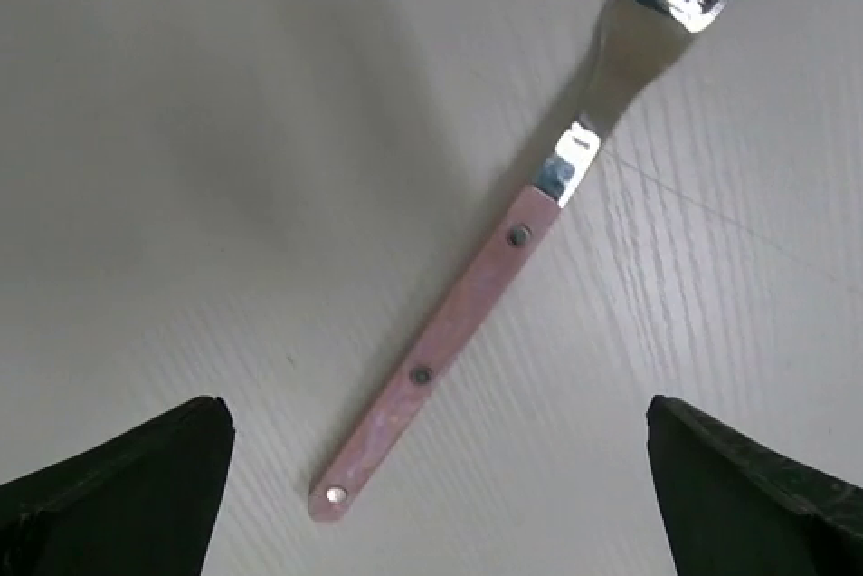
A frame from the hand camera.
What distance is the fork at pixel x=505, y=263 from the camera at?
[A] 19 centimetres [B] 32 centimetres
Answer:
A
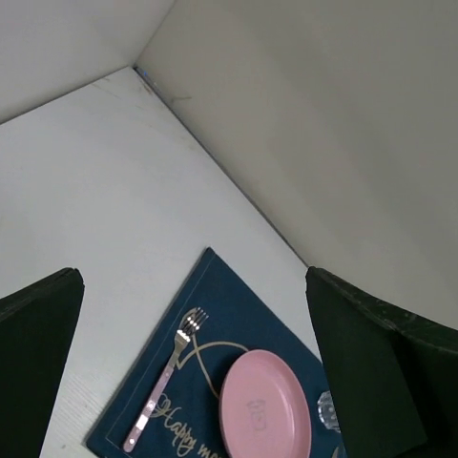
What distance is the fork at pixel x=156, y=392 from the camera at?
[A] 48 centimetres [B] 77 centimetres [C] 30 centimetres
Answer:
A
